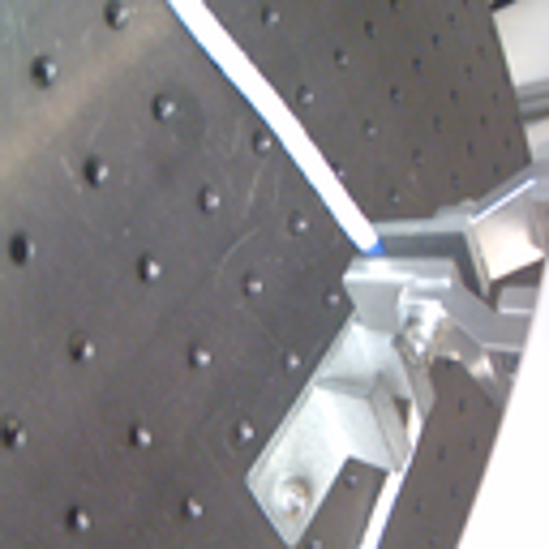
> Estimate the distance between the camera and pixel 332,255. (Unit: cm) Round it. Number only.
16
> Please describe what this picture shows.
The picture shows silver metal gripper parts at the end of a white, cable-like strand with a blue tip, above a dark surface covered with a regular pattern of round dots.
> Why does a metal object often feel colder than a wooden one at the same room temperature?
Metal conducts heat away from the skin faster than wood does.
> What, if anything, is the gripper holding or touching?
A white, cable-like strand
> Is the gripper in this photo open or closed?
The gripper appears to be closed.
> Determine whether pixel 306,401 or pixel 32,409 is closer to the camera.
pixel 32,409
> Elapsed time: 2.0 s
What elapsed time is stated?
2.0 s
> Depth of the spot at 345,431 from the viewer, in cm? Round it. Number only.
16
